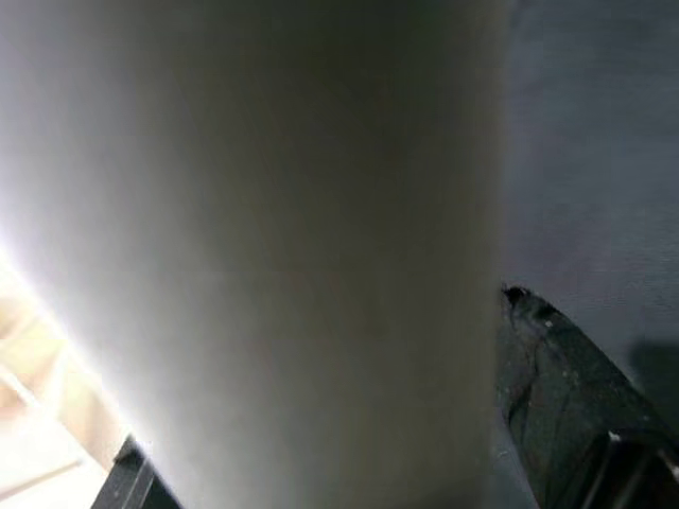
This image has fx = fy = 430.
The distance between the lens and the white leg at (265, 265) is 0.069 meters.
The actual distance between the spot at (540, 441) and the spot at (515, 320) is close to 0.022 meters.
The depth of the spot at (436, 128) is 0.079 meters.
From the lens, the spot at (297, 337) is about 0.075 meters away.
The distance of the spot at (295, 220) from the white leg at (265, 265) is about 0.009 meters.
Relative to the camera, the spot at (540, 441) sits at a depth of 0.071 meters.
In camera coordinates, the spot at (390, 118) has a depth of 0.068 meters.
